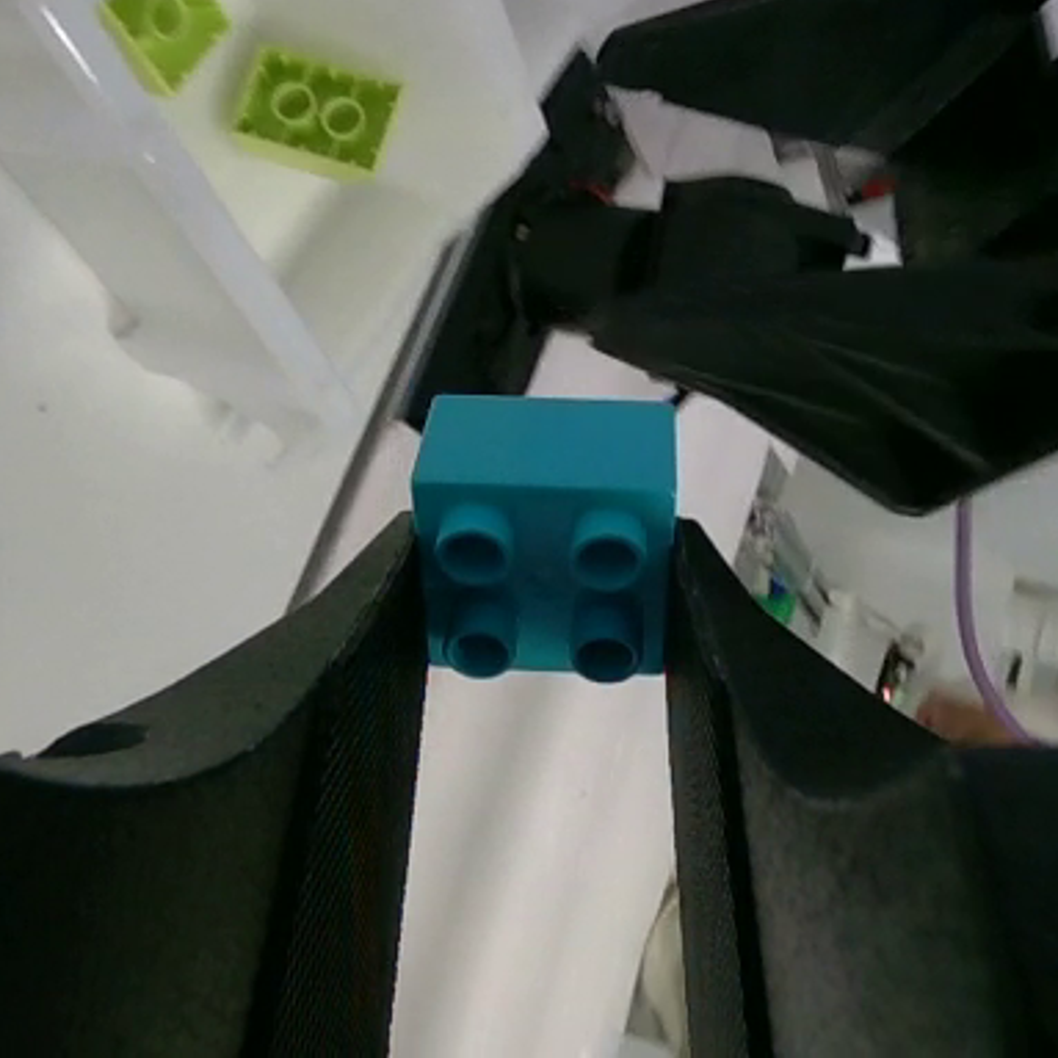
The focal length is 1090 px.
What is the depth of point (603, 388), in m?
0.628
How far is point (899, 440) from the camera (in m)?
0.199
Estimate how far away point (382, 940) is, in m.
0.106
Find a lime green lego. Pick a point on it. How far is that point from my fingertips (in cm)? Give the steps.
Where the fingertips would meet: at (550, 530), depth: about 14.9 cm
Lime green lego: at (316, 117), depth: about 34.3 cm
Forward = object depth - fingertip depth = 34.3 - 14.9 = 19.4 cm
Right of the fingertips: about -8.2 cm
Down from the fingertips: about -10.8 cm
Distance = sqrt(forward^2 + right^2 + down^2) = sqrt(19.4^2 + (-8.2)^2 + (-10.8)^2) = 23.7 cm
